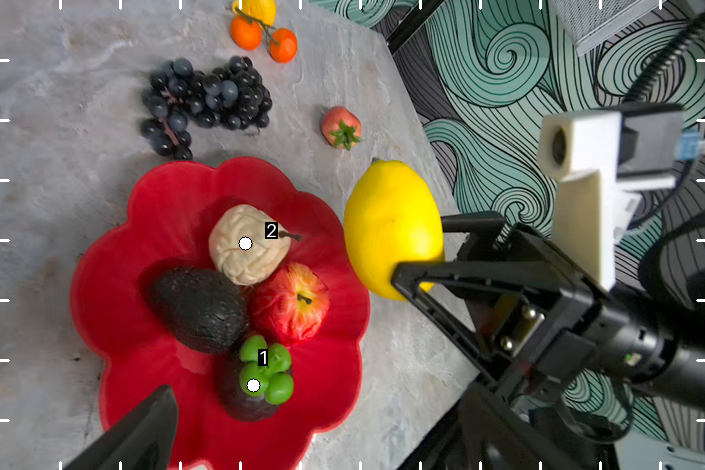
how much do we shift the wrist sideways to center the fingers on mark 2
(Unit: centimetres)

6.2 centimetres to the left.

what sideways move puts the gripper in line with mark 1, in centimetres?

4.8 centimetres to the left.

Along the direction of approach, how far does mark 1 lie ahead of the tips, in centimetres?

Roughly 8.2 centimetres.

